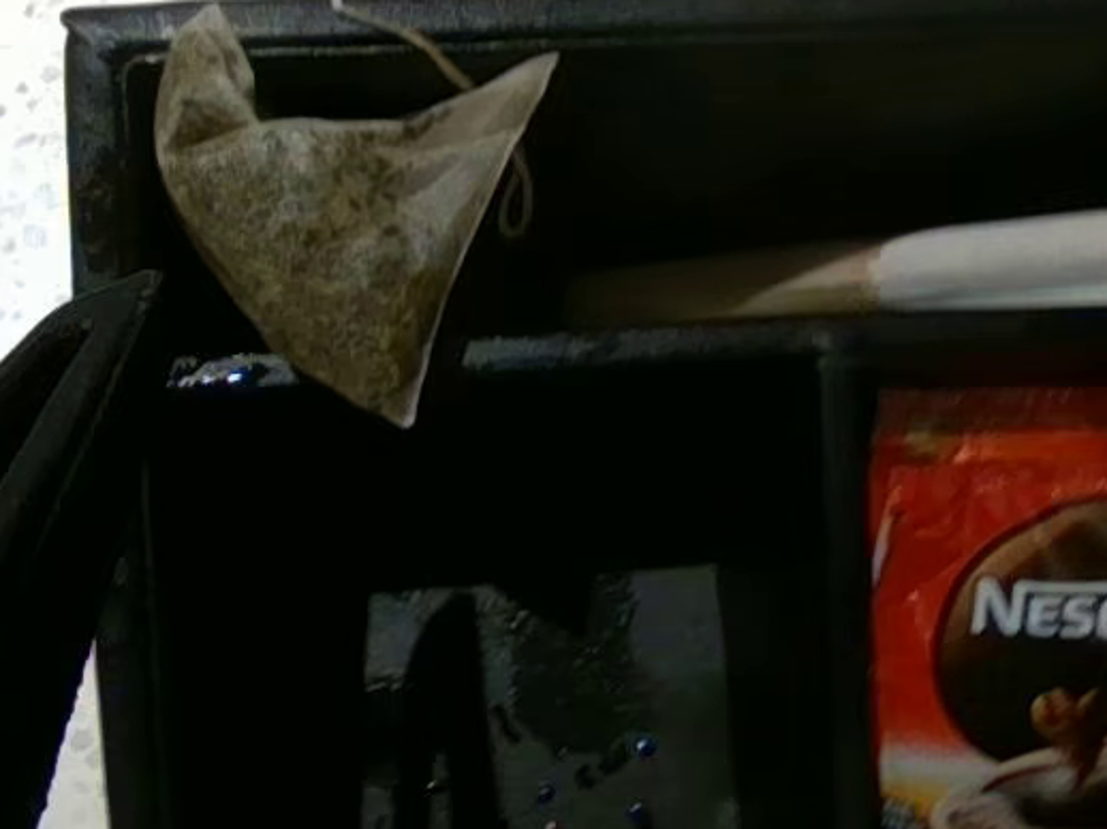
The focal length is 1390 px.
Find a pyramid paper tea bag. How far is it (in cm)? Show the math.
Pixel: (325, 208)
Edge pixels: (155, 150), (472, 240)
Span in pixels = √((472 − 155)² + (240 − 150)²) = 330 px
Physical span ≈ 3.2 cm
Distance from the camera = focal length × physical span / span in pixels = 1390 × 3.2 / 330 = 13.5 cm
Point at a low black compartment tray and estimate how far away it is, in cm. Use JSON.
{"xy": [787, 58], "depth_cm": 15.2}
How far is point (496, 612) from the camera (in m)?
0.210
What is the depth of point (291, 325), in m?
0.135
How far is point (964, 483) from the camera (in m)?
0.172
